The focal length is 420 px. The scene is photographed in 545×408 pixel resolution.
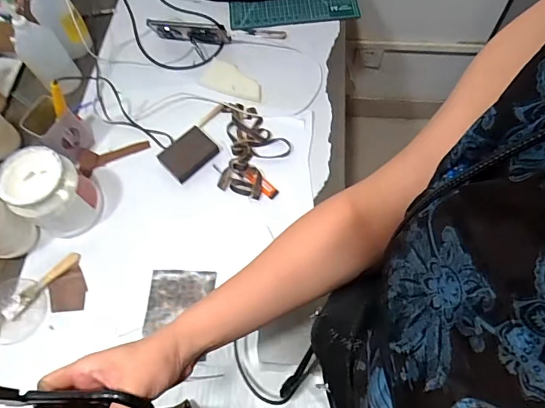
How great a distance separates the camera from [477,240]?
8.67 inches

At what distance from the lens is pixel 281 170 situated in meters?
0.79

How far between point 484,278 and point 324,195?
56.0cm

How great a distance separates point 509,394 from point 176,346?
0.935 ft

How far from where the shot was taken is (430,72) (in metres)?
1.43

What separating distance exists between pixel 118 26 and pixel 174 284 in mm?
605

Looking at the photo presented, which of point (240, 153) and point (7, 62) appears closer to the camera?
point (240, 153)

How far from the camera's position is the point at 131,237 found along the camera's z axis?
74.6 centimetres

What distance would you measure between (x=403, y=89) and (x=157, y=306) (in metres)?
1.21

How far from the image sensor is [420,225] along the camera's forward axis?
0.27 metres

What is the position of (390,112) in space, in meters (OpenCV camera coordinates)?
(0.468, -0.364, 1.629)

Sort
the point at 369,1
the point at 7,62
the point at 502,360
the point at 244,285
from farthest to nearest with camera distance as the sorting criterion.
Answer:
1. the point at 369,1
2. the point at 7,62
3. the point at 244,285
4. the point at 502,360

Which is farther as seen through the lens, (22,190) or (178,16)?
(178,16)

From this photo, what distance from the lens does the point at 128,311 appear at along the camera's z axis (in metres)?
0.71

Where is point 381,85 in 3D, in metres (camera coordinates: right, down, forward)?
(0.398, -0.437, 1.506)

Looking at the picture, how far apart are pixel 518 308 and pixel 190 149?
685 mm

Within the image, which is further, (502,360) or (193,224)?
(193,224)

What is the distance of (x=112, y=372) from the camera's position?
38.4 centimetres

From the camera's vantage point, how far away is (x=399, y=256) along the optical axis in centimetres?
28.6

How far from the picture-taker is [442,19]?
47.44 inches

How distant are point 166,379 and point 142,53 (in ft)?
2.48

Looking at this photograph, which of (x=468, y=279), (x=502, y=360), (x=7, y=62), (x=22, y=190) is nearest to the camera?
(x=502, y=360)

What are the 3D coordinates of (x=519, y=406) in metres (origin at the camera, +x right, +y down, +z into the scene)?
(0.111, 0.090, 0.193)
